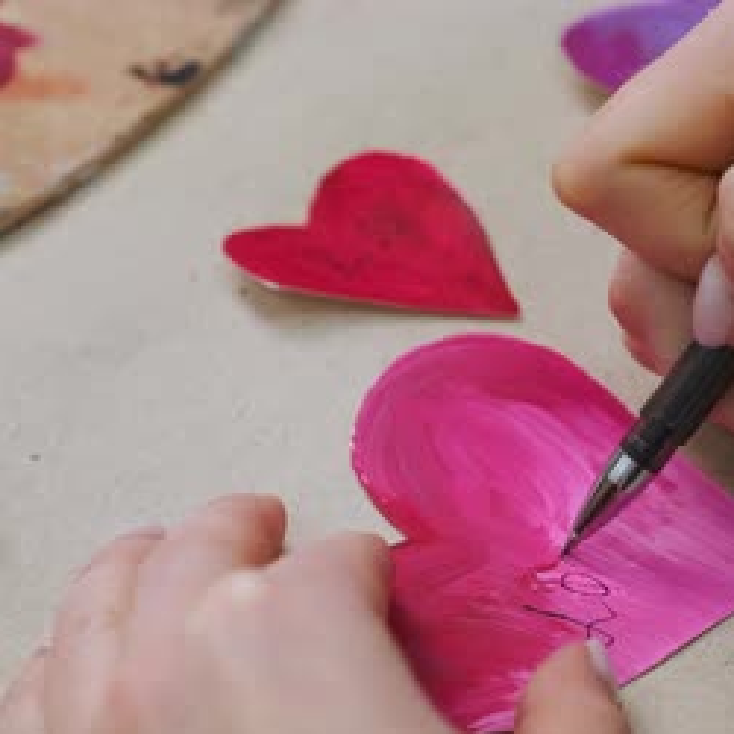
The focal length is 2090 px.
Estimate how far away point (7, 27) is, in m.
0.54
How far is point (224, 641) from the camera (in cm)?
36.5
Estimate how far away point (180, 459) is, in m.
0.45
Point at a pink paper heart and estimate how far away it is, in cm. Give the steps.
Pixel: (512, 518)
Opposite edges: (359, 418), (706, 629)
Size in pixels = √((706 - 359)² + (629 - 418)²) = 406 px
Actual size ≈ 8.3 cm
Depth = focal length × actual size / size in pixels = 2090 × 8.3 / 406 = 42.7 cm
